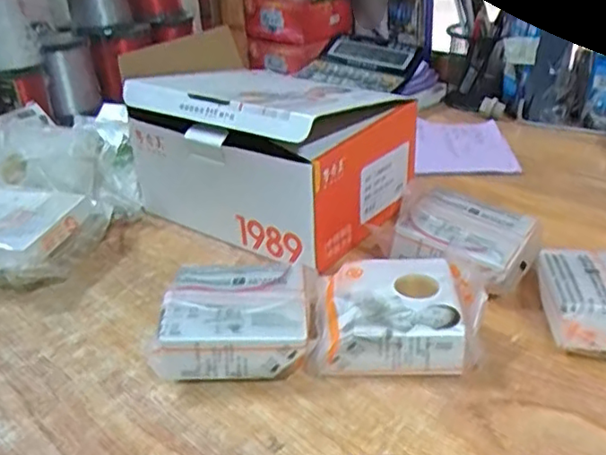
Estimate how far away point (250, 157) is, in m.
0.48
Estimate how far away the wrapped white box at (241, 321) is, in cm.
39.8
